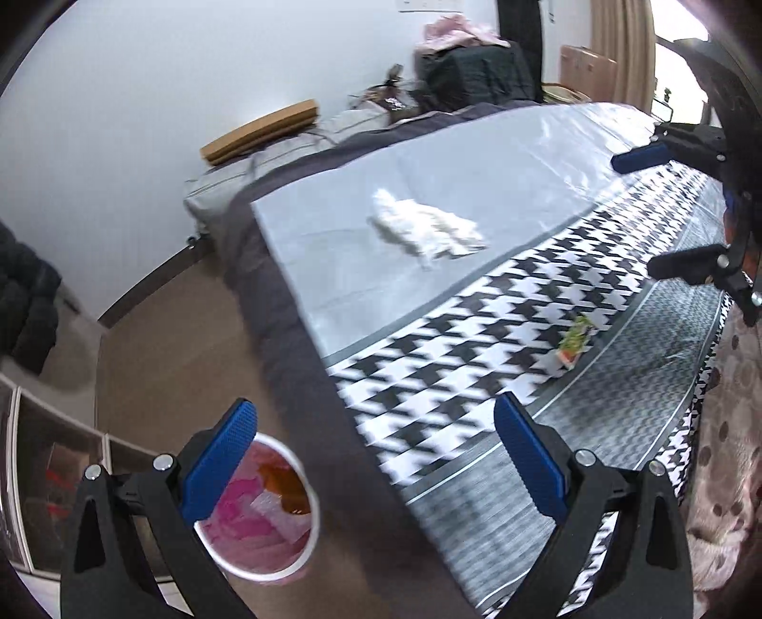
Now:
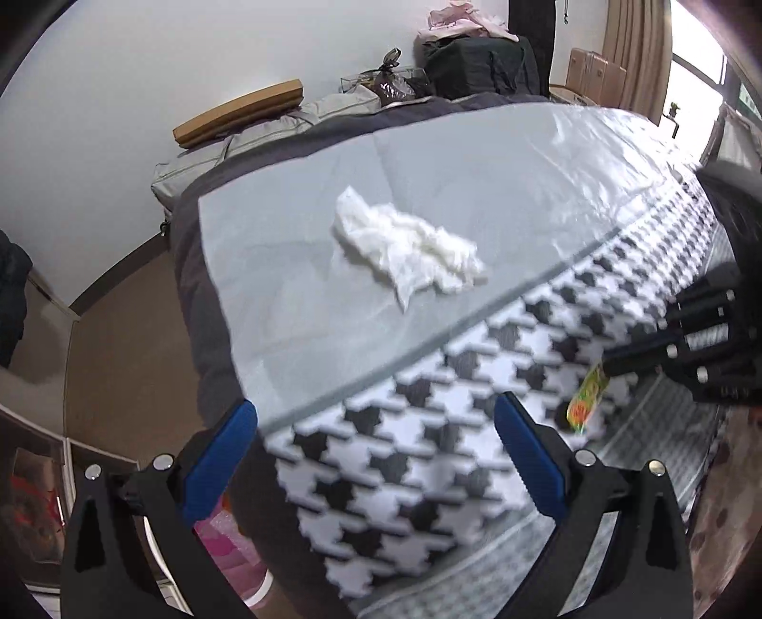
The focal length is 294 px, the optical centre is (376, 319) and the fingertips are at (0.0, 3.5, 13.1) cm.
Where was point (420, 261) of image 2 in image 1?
[436, 236]
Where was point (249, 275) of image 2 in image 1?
[307, 255]
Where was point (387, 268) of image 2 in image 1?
[414, 242]
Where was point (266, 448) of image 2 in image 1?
[331, 372]
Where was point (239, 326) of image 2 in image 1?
[304, 290]
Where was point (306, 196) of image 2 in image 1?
[344, 197]
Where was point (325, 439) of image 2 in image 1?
[376, 361]
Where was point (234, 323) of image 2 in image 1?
[301, 288]
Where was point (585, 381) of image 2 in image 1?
[571, 316]
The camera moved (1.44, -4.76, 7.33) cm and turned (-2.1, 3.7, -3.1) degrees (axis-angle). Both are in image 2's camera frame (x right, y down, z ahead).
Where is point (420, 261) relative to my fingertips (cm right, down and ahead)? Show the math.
Same point in image 1: (436, 236)
Lens distortion: too large to triangulate
Depth: about 19.7 cm
Right of the camera = (x - centre x) * depth / focal length = (420 - 376) * 19.7 / 294 = 2.9 cm
Down from the camera = (y - centre y) * depth / focal length = (261 - 319) * 19.7 / 294 = -3.9 cm
From the fingertips = (right, down, depth) - fingertips = (2.9, -3.9, 19.7) - (0.0, 3.5, 13.1) = (2.9, -7.4, 6.6) cm
Would the fingertips close on that exact spot? no
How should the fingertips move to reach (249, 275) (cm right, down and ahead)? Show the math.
Same point in image 1: (307, 255)
Lens distortion: too large to triangulate
Depth: about 21.6 cm
Right of the camera: about -10.1 cm
Down from the camera: about -3.5 cm
From the fingertips = (right, down, depth) - fingertips = (-10.1, -3.5, 21.6) - (0.0, 3.5, 13.1) = (-10.1, -7.0, 8.5) cm
Would the fingertips close on that exact spot? no
